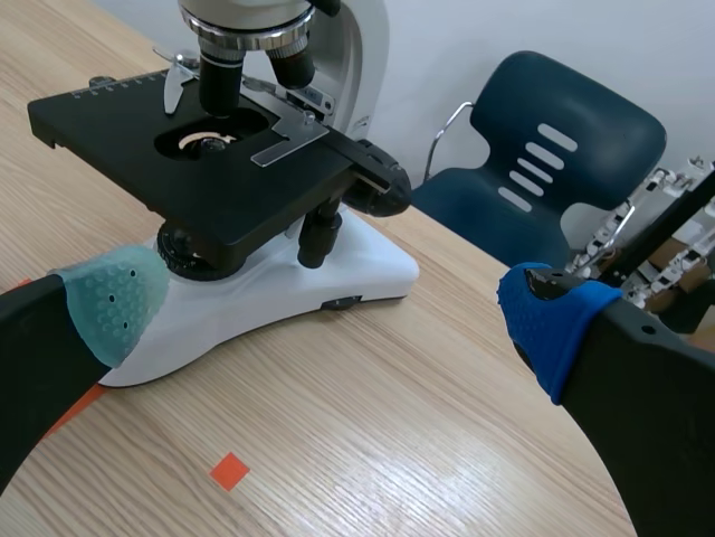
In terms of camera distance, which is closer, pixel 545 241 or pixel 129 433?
pixel 129 433

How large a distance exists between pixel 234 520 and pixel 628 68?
4.738 feet

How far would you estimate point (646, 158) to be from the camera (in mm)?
1006

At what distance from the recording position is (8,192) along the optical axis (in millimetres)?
400

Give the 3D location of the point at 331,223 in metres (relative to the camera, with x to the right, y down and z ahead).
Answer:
(-0.024, -0.031, 0.315)

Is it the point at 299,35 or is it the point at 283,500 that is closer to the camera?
the point at 299,35

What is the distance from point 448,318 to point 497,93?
0.860 metres

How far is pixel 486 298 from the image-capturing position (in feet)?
1.671

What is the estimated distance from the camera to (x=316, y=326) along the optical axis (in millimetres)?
407

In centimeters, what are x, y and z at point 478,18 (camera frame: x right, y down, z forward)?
(29.0, -62.6, 109.4)

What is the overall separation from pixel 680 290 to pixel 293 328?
1.920m

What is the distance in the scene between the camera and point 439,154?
1.307 meters

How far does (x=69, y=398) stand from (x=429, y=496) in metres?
0.307

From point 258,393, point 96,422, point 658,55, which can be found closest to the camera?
point 96,422

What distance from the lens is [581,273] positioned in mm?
1733

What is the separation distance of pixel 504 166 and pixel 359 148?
1.068m

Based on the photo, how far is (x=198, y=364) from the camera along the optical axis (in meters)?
0.347

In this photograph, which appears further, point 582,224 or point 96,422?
point 582,224

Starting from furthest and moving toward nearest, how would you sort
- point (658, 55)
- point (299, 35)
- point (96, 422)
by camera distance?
point (658, 55) > point (96, 422) > point (299, 35)

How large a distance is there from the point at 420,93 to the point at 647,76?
25.92 inches

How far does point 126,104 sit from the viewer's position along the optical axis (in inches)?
9.69

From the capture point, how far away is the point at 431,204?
1.171 metres

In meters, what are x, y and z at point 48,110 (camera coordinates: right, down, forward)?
(-0.164, -0.081, 0.224)
